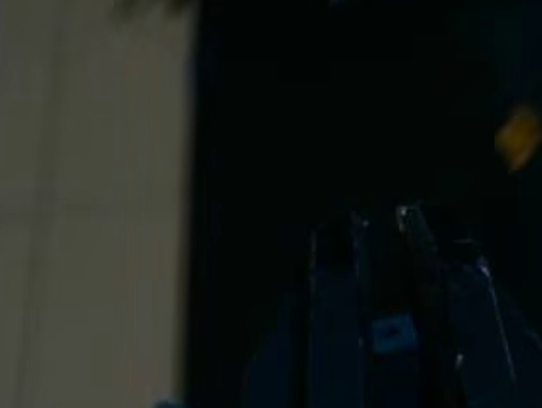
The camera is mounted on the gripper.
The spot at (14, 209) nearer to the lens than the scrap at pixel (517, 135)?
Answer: no
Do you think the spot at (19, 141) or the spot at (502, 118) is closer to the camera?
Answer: spot at (502, 118)
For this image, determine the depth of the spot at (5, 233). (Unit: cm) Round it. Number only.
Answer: 84
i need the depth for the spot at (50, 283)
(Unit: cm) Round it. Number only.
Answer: 82
